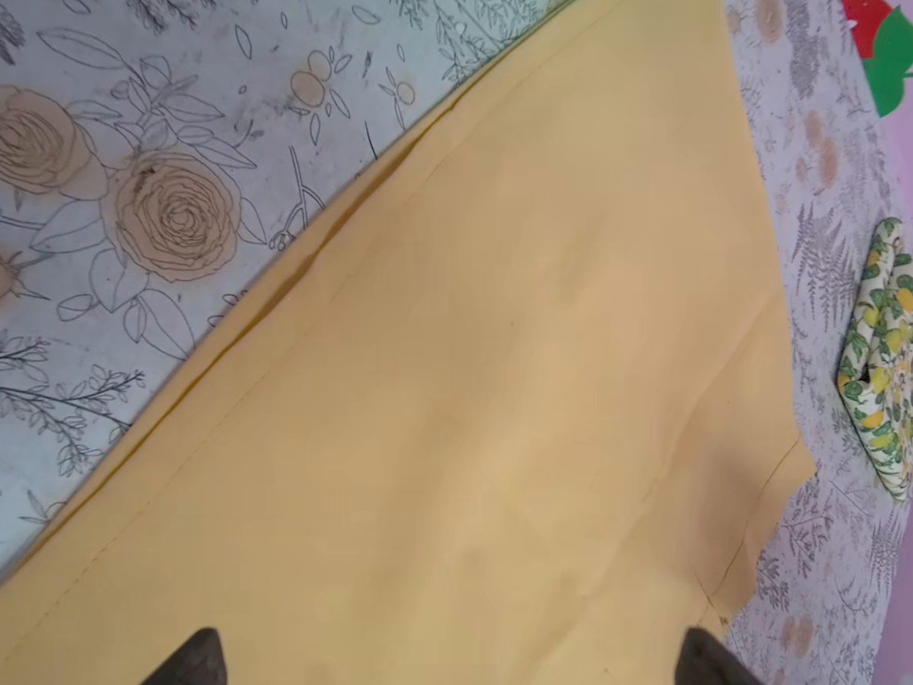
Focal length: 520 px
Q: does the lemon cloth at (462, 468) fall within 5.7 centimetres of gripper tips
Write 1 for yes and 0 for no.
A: 0
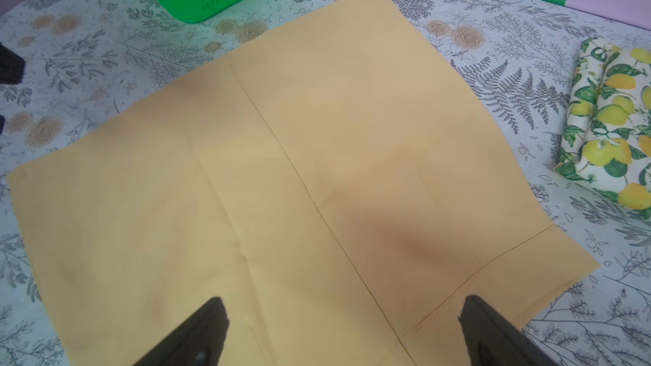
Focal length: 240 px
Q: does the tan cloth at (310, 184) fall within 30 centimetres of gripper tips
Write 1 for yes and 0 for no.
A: 1
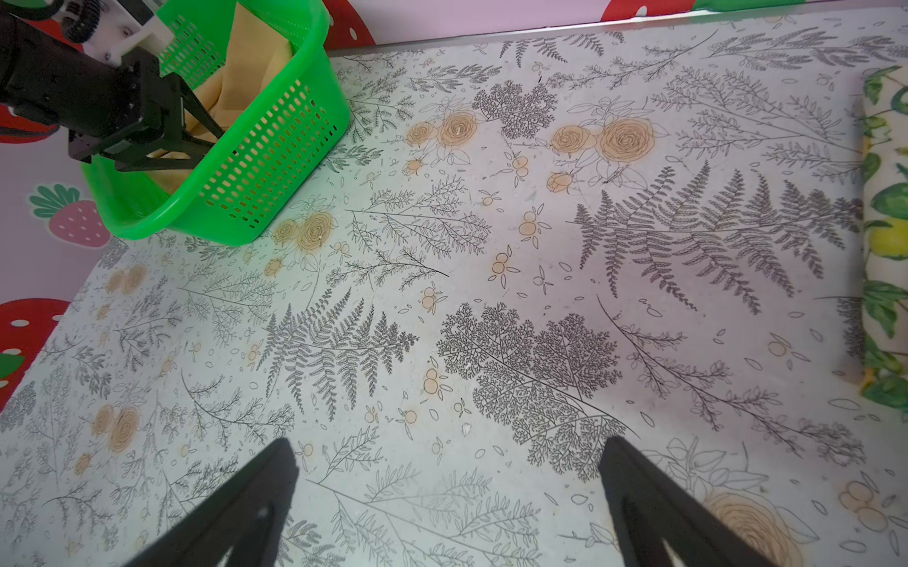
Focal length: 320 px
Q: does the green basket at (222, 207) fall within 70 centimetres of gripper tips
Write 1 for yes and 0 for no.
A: 1
